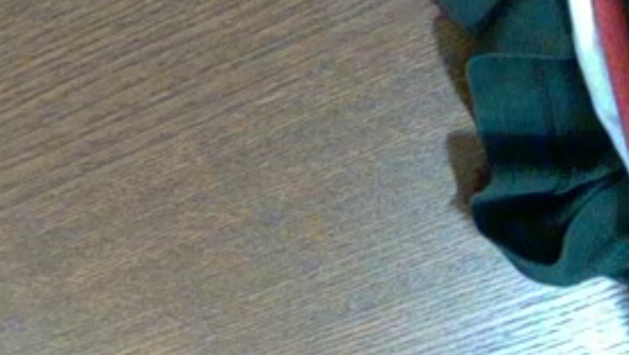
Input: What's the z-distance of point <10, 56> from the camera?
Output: 24.8 centimeters.
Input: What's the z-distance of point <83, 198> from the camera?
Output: 26.0 centimeters.
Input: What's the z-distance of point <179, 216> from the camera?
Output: 26.4 centimeters.
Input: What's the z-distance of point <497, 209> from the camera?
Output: 26.4 centimeters.
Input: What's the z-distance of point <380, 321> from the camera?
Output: 27.7 centimeters.
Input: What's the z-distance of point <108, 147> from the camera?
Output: 25.7 centimeters.
